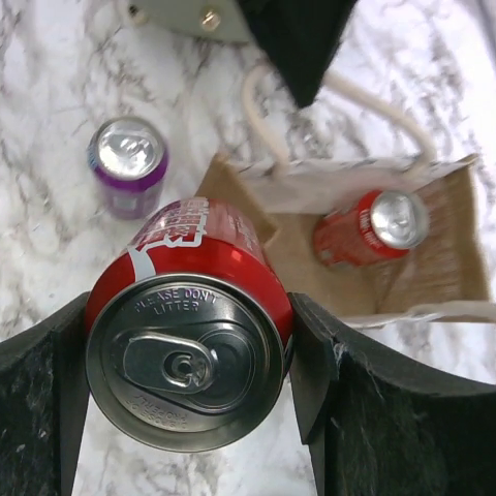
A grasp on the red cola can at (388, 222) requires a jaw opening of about 6.0 cm.
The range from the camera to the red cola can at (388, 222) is 34.8 cm.
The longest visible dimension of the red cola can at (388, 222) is 12.0 cm.
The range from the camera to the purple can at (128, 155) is 31.6 cm.
